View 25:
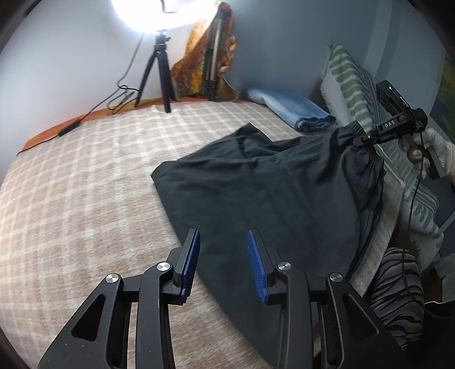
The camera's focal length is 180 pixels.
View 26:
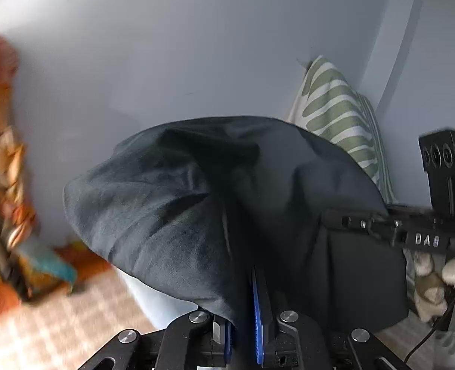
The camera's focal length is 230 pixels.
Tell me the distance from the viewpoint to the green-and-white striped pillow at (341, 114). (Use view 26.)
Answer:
Its depth is about 50.0 centimeters.
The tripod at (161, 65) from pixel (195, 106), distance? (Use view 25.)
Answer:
Around 14.7 centimeters.
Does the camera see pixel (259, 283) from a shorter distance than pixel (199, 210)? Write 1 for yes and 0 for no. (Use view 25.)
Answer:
1
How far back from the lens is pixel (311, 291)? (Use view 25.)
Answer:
Roughly 6.2 centimeters from the viewpoint.
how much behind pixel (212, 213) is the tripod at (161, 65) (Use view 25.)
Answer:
The tripod at (161, 65) is farther by 11.7 centimeters.
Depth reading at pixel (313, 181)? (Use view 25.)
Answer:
Approximately 25.0 centimeters.
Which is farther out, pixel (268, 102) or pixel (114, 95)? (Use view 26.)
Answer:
Pixel (268, 102).
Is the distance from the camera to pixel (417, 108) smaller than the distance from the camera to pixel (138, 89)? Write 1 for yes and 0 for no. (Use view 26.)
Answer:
0
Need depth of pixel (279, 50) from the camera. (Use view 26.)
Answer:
It's about 42.0 centimeters away.
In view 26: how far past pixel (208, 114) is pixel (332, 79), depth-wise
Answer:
That's about 10.9 centimeters.
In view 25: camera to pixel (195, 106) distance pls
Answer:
Estimated at 42.4 centimeters.
